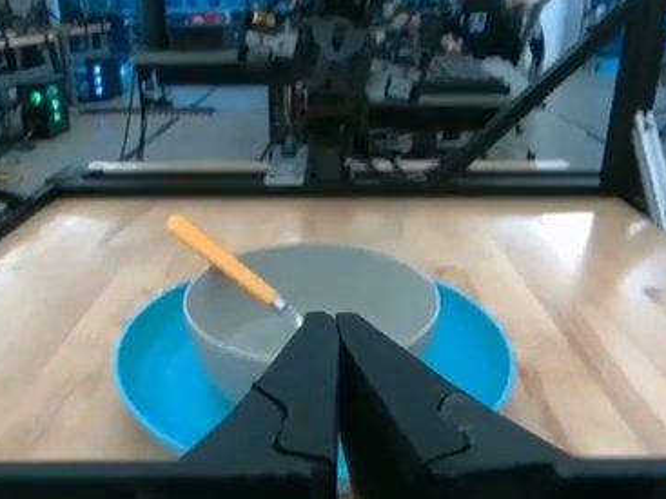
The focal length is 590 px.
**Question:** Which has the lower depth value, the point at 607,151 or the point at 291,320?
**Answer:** The point at 291,320

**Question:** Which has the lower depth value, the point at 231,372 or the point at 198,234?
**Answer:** The point at 231,372

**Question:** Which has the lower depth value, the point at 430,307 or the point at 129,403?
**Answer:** The point at 129,403

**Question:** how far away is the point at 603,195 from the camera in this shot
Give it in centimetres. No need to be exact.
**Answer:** 76 cm

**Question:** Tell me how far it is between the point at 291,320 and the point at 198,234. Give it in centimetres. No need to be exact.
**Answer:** 9 cm

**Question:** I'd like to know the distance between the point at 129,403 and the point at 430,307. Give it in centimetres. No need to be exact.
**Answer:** 19 cm

